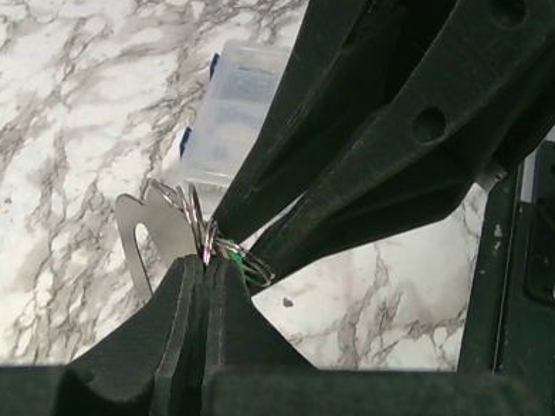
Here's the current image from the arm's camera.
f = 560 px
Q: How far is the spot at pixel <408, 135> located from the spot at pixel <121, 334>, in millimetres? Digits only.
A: 87
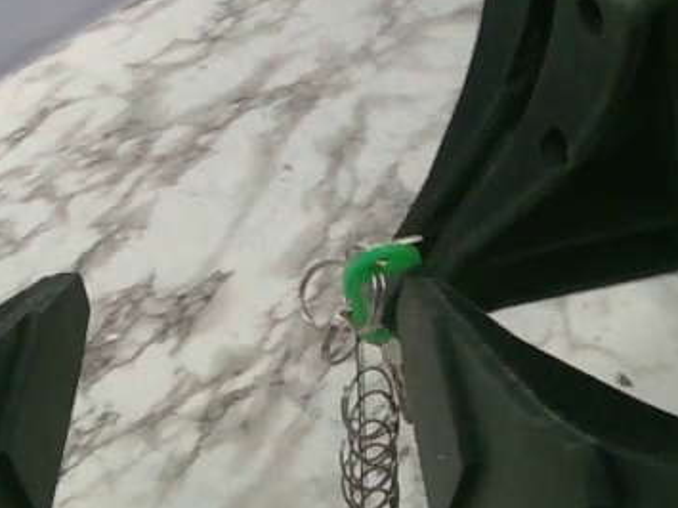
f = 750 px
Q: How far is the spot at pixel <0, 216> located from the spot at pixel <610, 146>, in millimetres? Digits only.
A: 507
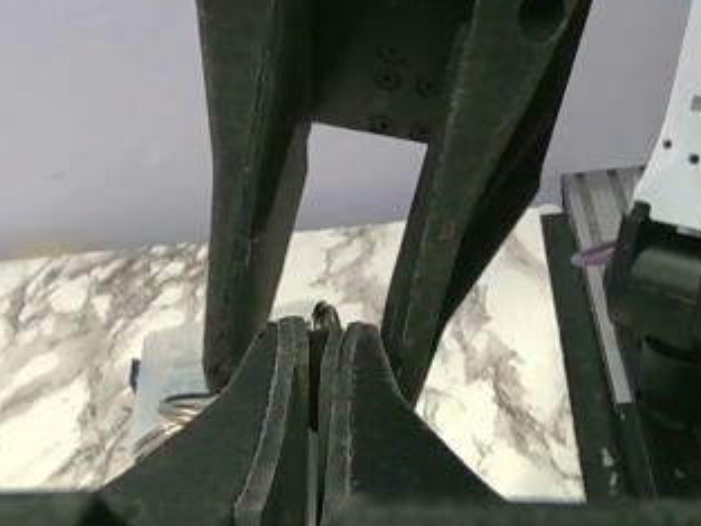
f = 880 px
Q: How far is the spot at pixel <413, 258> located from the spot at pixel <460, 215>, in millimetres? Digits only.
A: 11
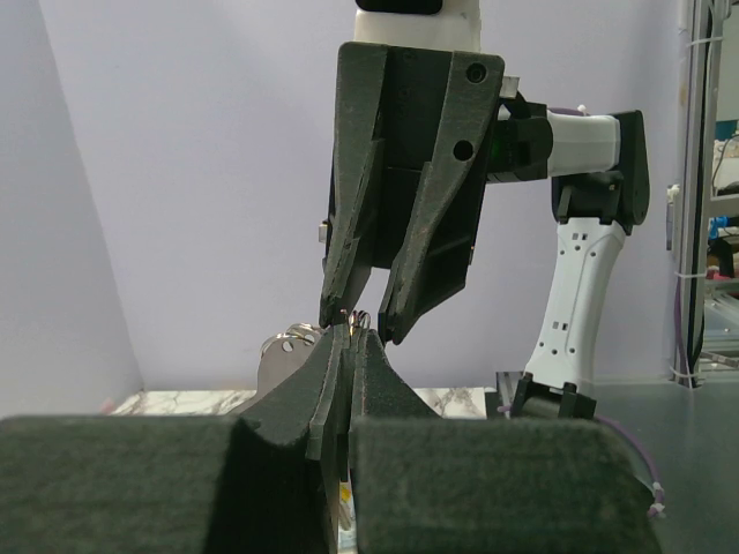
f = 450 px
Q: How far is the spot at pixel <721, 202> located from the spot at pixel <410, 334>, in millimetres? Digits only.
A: 537
